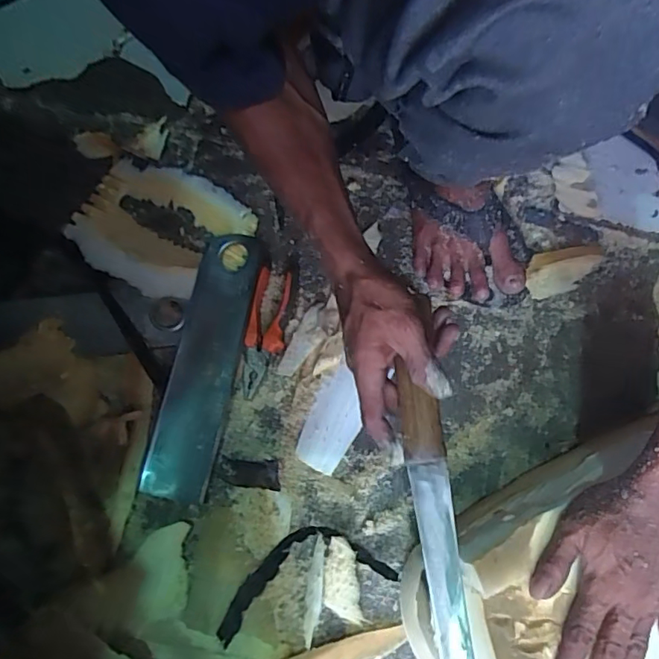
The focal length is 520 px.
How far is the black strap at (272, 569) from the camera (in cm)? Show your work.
Edges: (216, 635), (391, 567)
Physical size ≈ 19.7 cm
Size in the image = sqrt((391 - 216)^2 + (635 - 567)^2) = 188 px
Depth = focal length * physical size / size in the image = 520 * 19.7 / 188 = 54.5 cm
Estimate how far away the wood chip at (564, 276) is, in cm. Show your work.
Edges: (525, 274), (604, 258)
Physical size ≈ 9.5 cm
Size in the image = sqrt((604 - 525)^2 + (274 - 258)^2) = 81 px
Depth = focal length * physical size / size in the image = 520 * 9.5 / 81 = 61.0 cm
